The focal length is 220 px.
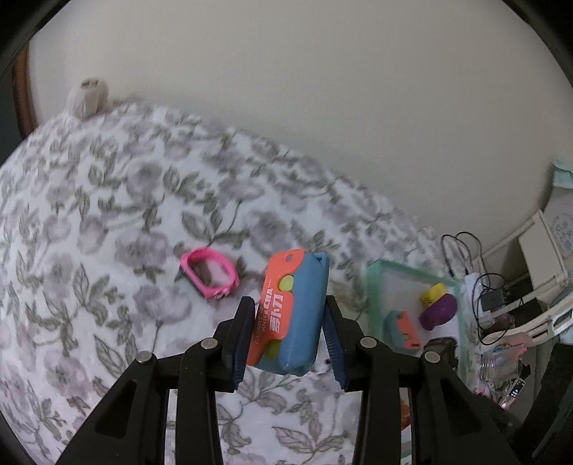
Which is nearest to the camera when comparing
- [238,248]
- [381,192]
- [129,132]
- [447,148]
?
[238,248]

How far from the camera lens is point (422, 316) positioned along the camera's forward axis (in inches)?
11.45

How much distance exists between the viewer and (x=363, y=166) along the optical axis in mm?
423

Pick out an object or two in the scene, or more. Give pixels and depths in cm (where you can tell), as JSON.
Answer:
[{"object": "flowered bedspread", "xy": [90, 258]}, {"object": "orange-and-blue toy knife", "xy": [291, 311], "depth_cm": 10.6}, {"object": "pink watch band", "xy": [210, 274]}]

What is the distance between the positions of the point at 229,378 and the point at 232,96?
0.465 m

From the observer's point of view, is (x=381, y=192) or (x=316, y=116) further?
(x=381, y=192)

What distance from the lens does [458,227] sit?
1.526 feet

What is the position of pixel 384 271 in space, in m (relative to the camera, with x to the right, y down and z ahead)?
(0.152, 0.039, 0.315)

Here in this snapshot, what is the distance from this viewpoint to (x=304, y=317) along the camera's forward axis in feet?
0.338

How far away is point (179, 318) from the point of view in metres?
0.203

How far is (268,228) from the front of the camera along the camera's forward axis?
0.954ft

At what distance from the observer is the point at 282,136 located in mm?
412

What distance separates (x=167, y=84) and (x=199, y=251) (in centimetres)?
42.7

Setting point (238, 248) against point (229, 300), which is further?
point (238, 248)

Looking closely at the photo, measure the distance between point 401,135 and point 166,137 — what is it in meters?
0.442

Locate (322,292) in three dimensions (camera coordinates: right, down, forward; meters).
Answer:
(0.019, 0.024, 0.111)

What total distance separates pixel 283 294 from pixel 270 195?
0.231 metres

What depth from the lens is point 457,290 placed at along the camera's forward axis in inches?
13.09
